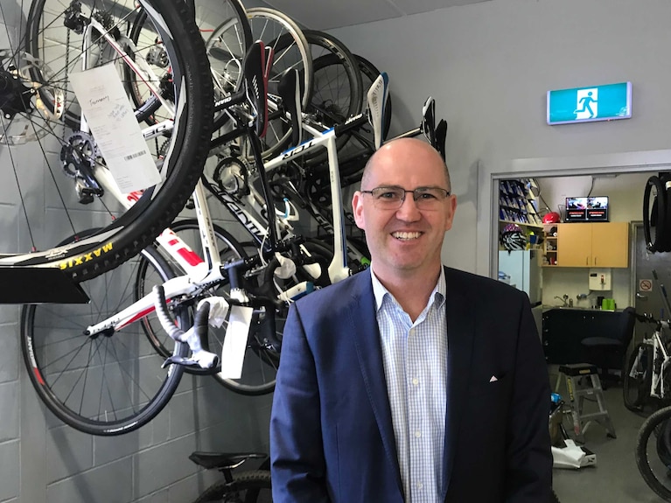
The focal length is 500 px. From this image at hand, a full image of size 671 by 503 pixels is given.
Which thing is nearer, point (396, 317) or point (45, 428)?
point (396, 317)

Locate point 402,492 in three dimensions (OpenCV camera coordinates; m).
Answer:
(0.14, 0.49, 1.00)

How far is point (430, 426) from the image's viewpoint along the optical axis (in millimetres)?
1045

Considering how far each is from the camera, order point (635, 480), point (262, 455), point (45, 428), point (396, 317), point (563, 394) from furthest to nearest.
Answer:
point (563, 394) → point (635, 480) → point (262, 455) → point (45, 428) → point (396, 317)

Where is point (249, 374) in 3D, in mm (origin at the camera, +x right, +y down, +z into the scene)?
(-508, 733, 2966)

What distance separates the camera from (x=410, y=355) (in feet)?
3.57

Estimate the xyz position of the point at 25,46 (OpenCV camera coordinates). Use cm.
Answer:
(-108, -71, 176)

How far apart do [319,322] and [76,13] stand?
1.49 metres

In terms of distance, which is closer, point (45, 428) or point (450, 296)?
point (450, 296)

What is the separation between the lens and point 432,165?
109 cm

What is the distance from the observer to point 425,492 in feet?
3.37

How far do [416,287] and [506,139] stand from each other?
2242 millimetres

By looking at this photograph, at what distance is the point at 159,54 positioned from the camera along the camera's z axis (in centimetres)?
179

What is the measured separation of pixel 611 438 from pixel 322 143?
14.7 ft

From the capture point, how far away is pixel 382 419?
1.01 meters

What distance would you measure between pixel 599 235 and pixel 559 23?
17.4ft

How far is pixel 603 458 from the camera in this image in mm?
4307

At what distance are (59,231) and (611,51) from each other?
296 centimetres

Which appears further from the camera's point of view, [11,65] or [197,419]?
[197,419]

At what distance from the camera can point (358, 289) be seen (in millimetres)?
1154

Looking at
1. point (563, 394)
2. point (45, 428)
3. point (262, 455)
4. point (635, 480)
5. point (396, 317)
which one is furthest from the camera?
point (563, 394)

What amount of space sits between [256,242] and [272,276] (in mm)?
460

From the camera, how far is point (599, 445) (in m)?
4.62
